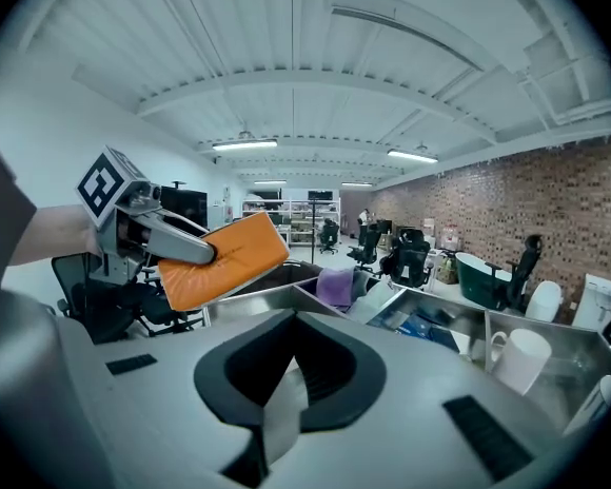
Find an orange box and give the pixel. Answer: (223, 261)
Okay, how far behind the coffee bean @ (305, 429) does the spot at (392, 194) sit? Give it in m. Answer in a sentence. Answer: I can't tell, because I don't see any coffee bean.
Checking: how far is the spot at (338, 141) from my camera right now? Give it in m. Tell me briefly. Answer: Estimated at 2.87 meters.
